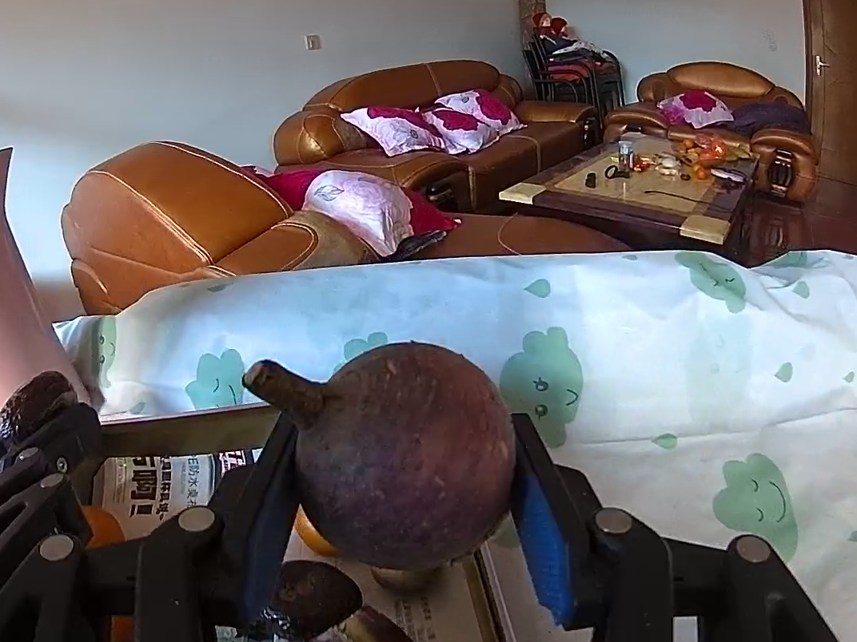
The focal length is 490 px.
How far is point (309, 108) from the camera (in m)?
2.494
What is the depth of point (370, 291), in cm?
28.5
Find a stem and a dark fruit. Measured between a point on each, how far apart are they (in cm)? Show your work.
Stem: at (281, 388), depth ≈ 8.8 cm
Dark fruit: at (405, 441), depth ≈ 8.7 cm
Difference across the image ≈ 2.5 cm
Depth difference = 8.8 - 8.7 = 0.1 cm
Total distance = sqrt(difference across the image^2 + depth difference^2) = sqrt(2.5^2 + 0.1^2) = 2.5 cm
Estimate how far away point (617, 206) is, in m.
1.423
